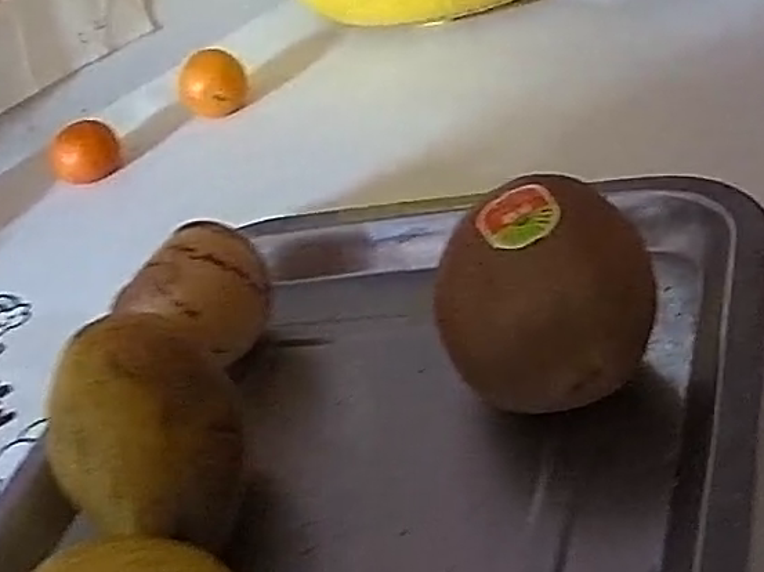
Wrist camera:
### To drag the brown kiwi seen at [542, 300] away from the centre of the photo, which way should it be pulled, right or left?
right

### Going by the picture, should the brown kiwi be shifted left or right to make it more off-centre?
right

